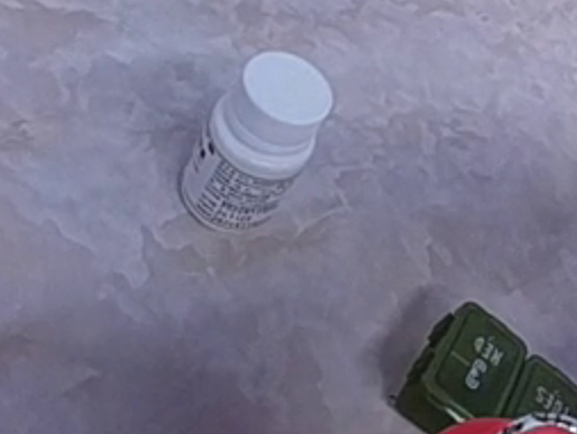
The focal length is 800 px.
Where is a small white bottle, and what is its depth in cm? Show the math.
Pixel: (253, 148)
Edge pixels: (210, 120), (304, 167)
Size in the image = √((304 − 210)² + (167 − 120)²) = 105 px
Actual size ≈ 3.2 cm
Depth = focal length × actual size / size in the image = 800 × 3.2 / 105 = 24.4 cm
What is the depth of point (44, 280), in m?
0.227
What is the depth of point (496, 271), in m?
0.316
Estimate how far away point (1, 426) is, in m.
0.197
